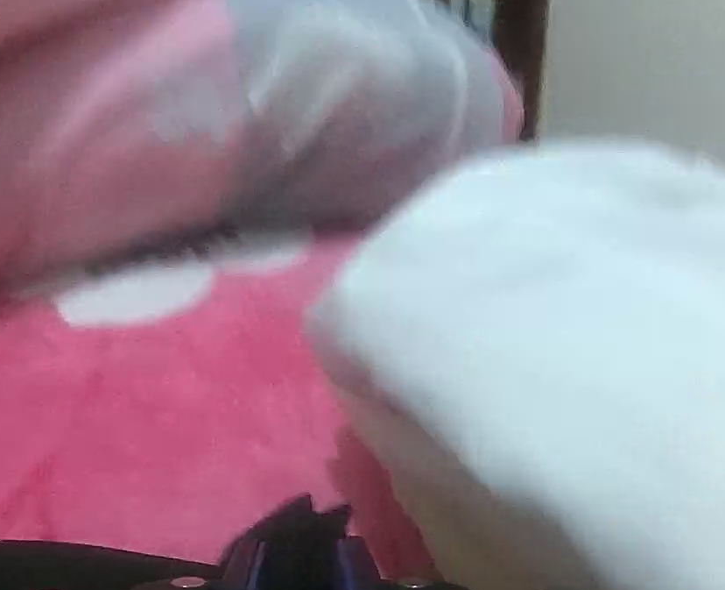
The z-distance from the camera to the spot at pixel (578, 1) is 140.8 centimetres.
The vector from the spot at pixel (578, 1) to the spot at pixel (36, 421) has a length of 154.5 centimetres.
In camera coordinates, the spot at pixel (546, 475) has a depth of 10.1 centimetres.
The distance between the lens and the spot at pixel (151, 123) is 34.1 centimetres.
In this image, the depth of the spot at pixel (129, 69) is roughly 33.0 centimetres.
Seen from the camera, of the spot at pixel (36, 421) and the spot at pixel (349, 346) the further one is the spot at pixel (36, 421).
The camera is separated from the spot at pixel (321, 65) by 37.8 centimetres.
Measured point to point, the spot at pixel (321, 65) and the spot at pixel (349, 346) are 26.5 centimetres apart.
